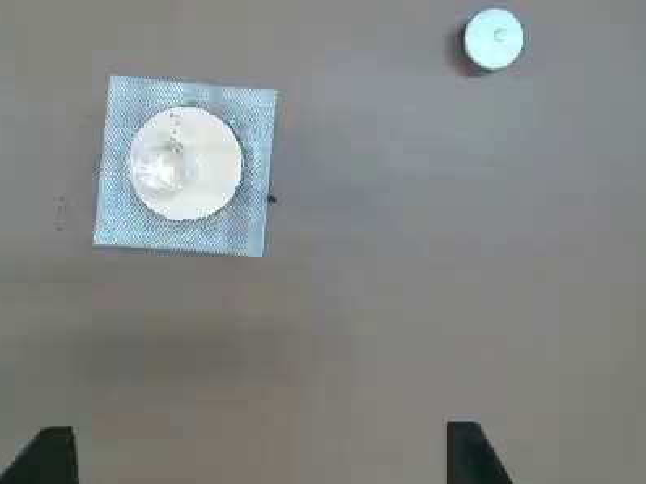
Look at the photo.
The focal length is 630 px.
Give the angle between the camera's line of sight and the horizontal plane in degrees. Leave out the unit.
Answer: 84
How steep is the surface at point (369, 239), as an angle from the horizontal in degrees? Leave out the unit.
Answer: 0
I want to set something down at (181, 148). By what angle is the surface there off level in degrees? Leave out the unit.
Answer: 12
